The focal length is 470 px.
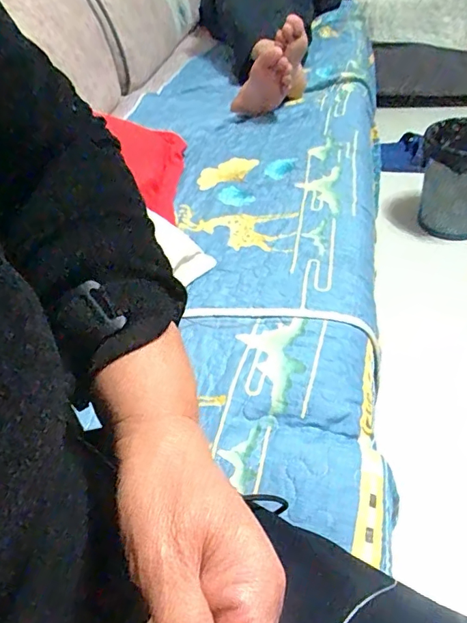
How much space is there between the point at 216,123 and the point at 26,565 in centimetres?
96.3

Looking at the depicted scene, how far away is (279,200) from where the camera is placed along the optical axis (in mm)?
795

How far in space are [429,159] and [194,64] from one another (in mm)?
665

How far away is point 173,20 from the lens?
1.523 metres

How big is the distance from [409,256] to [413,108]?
3.351 feet

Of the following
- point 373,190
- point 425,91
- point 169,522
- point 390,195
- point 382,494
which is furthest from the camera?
point 425,91

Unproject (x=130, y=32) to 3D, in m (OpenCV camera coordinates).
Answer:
(-0.257, -0.695, 1.261)

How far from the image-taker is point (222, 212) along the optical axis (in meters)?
0.794

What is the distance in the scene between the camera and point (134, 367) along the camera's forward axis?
23.3 centimetres

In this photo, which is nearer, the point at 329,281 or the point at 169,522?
the point at 169,522

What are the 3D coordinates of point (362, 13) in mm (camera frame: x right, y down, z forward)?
(420, -957, 1591)

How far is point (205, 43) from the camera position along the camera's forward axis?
157.8cm

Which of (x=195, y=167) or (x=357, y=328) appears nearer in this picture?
(x=357, y=328)

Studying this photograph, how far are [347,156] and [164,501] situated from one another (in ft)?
2.686

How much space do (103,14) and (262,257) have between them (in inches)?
34.49

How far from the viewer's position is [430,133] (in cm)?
135.5

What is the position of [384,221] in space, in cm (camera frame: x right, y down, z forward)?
(45.7, -27.0, 144.0)

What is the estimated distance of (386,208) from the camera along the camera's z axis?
162.5 cm

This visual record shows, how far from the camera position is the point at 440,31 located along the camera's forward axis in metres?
1.768

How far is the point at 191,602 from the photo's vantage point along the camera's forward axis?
16.3cm

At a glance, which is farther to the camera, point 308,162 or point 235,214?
point 308,162

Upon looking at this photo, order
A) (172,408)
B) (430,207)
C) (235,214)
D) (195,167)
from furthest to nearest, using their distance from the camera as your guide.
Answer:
(430,207) → (195,167) → (235,214) → (172,408)

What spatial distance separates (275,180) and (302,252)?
216 mm
